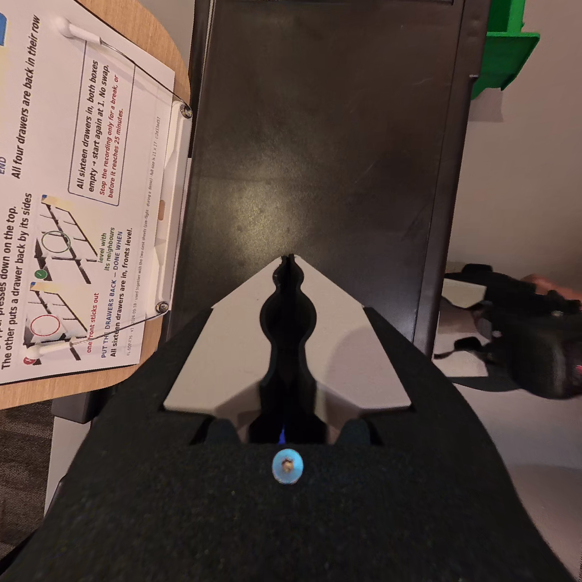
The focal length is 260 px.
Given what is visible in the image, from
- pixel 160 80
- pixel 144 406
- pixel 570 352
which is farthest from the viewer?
pixel 160 80

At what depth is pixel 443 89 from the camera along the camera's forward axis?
0.468 ft

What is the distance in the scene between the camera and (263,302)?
99mm

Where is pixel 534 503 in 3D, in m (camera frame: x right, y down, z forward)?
(0.317, 0.276, 0.340)

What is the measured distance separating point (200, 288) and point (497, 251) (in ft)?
1.242

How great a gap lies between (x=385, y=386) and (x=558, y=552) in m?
0.520

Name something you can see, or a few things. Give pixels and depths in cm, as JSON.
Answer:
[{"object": "wooden board", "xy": [150, 33], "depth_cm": 23.0}, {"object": "green bin", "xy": [506, 46], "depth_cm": 25.3}, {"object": "cabinet", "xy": [330, 139], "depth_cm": 15.0}]

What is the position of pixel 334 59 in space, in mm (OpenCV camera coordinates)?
(25, -136, 149)

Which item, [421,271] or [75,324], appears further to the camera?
[75,324]

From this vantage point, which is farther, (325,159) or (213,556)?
(325,159)

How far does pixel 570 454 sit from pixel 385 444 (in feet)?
1.547

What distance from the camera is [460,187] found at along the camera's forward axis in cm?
34.4

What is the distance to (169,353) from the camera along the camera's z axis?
0.079 metres

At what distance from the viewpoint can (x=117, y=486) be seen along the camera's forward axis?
0.163ft

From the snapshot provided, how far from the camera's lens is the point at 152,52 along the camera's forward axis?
232 mm

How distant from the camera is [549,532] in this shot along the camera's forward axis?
0.338 metres

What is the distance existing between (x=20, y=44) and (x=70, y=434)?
0.476 m

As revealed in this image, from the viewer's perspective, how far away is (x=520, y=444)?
341 mm
